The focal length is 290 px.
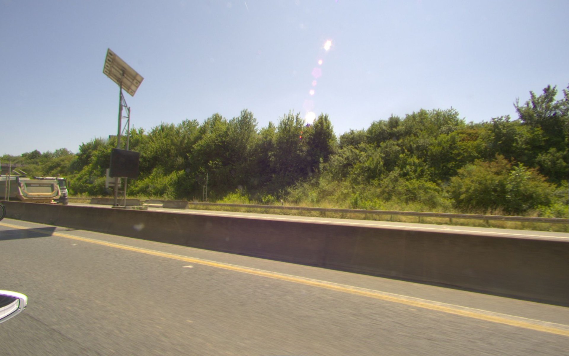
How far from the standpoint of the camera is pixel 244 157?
42.4 meters

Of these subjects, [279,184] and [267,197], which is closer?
[267,197]

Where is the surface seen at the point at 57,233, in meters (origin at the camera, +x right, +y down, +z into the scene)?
(-7.33, 1.56, 9.37)

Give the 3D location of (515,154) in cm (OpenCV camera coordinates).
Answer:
(1957, -235, 2469)

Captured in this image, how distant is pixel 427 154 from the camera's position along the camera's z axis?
29729 millimetres

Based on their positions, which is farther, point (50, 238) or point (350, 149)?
point (350, 149)

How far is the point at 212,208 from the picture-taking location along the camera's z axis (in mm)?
32336

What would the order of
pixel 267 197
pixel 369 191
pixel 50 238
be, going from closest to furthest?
1. pixel 50 238
2. pixel 369 191
3. pixel 267 197

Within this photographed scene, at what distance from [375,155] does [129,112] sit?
26.1 metres

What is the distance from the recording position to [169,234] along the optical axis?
830cm

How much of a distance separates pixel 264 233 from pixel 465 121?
1395 inches

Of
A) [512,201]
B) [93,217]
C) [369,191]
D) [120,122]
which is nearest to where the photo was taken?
[93,217]

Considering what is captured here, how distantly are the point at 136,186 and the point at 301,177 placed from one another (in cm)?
2994

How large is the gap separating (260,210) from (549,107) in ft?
91.2

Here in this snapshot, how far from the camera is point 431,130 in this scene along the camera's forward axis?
105 feet

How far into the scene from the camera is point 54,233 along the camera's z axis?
31.2 feet

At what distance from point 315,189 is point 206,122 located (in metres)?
27.0

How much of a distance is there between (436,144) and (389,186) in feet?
21.6

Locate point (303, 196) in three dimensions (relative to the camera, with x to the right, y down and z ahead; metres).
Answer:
(2.03, 1.36, 32.33)

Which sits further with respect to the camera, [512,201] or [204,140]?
[204,140]

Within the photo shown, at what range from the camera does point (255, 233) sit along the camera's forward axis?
679cm

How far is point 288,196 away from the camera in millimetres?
32675

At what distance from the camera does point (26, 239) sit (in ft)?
27.2
